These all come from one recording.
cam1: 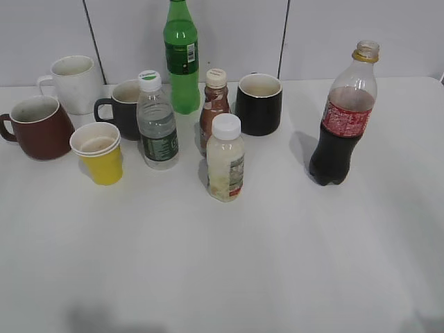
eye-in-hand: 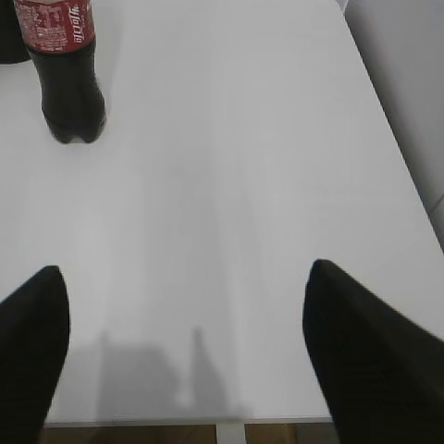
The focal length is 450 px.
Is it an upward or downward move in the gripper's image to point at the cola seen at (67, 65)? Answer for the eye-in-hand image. up
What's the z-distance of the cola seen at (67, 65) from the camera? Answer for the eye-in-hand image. around 383 mm
